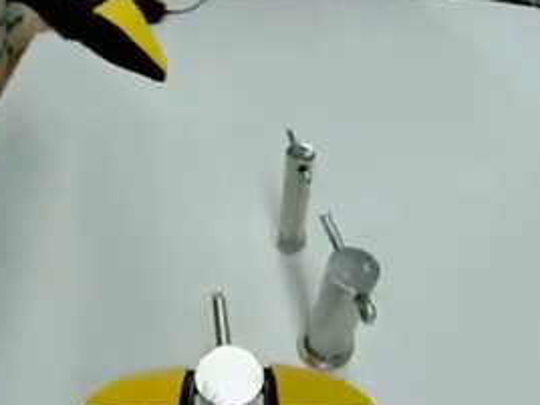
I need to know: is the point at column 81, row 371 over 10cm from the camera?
yes
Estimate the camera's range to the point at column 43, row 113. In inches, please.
12.5
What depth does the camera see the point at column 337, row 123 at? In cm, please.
32.0
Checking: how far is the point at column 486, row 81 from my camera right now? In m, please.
0.392
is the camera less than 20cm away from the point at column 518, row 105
no
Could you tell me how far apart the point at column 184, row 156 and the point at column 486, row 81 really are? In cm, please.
31.8
